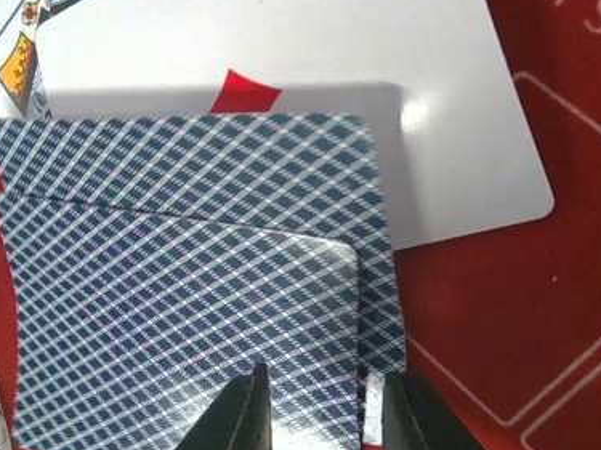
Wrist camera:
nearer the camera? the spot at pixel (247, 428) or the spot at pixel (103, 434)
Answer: The spot at pixel (247, 428)
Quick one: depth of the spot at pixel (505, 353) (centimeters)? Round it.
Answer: 10 cm
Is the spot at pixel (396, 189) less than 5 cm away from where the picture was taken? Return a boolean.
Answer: False
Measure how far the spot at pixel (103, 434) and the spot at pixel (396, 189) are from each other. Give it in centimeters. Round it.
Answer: 9 cm
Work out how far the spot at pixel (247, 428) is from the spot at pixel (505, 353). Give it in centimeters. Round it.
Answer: 4 cm
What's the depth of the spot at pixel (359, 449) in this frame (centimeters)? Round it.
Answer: 11 cm
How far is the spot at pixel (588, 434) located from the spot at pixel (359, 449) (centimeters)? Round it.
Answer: 4 cm
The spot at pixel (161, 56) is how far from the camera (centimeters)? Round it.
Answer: 11 cm
